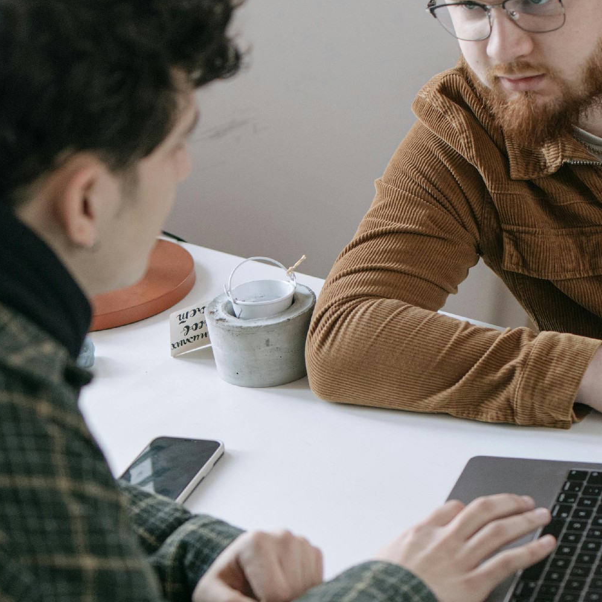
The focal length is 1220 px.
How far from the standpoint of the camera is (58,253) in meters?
0.79

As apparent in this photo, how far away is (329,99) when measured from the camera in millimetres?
2243

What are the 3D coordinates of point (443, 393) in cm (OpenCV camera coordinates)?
(15, 9, 124)

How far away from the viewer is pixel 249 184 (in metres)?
2.18

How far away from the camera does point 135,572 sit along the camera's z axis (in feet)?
2.23

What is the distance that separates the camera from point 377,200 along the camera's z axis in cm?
149

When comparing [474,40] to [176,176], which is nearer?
[176,176]

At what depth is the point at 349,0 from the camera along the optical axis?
7.22ft

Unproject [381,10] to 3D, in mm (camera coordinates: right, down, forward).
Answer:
(149, -533, 2253)

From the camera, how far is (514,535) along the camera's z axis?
98cm

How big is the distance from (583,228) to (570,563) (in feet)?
1.83

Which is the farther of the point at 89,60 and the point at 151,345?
the point at 151,345

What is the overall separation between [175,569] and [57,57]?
471 mm

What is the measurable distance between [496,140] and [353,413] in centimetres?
39

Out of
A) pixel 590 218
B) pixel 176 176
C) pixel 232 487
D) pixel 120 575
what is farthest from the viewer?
pixel 590 218

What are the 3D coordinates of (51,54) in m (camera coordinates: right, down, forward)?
(-0.14, -0.14, 0.71)

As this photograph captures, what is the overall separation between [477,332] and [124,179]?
1.88ft

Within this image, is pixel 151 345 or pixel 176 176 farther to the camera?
pixel 151 345

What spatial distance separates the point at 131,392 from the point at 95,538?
0.74m

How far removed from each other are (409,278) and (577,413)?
28 centimetres

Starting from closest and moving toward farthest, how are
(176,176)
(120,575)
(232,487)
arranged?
(120,575)
(176,176)
(232,487)

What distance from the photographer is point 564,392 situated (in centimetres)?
119

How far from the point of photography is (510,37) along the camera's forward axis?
1372 mm
